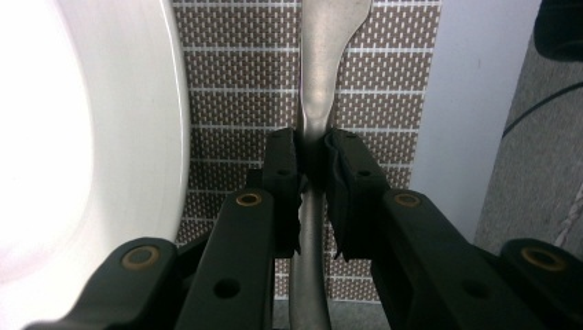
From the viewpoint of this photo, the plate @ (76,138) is 10.0 cm away.
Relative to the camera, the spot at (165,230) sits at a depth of 8.4 cm.
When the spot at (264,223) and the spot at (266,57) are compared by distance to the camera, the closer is the spot at (264,223).
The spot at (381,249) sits 7.7 cm from the camera.
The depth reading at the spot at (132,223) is 9.1 cm.
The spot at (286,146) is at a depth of 8.6 cm.
